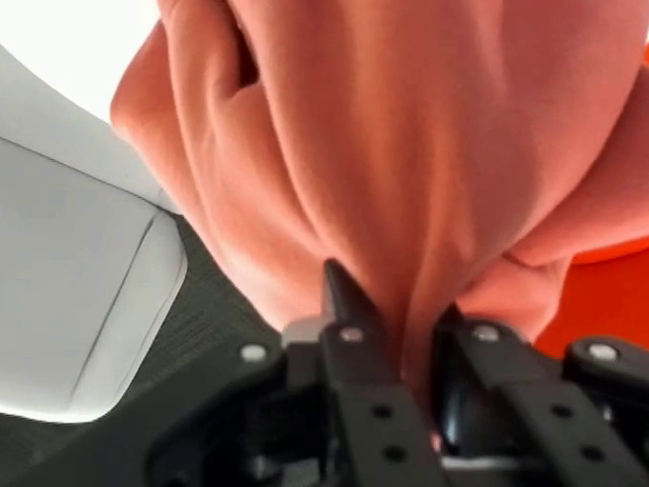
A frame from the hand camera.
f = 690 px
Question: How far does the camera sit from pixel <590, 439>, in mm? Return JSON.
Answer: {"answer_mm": 97}

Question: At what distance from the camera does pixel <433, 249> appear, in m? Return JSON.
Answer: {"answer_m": 0.150}

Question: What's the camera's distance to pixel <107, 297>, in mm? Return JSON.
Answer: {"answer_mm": 1064}

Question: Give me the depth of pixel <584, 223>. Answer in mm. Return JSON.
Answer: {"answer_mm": 169}

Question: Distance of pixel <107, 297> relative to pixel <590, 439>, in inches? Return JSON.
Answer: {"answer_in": 40.9}

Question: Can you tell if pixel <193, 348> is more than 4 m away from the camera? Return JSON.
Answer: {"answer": false}

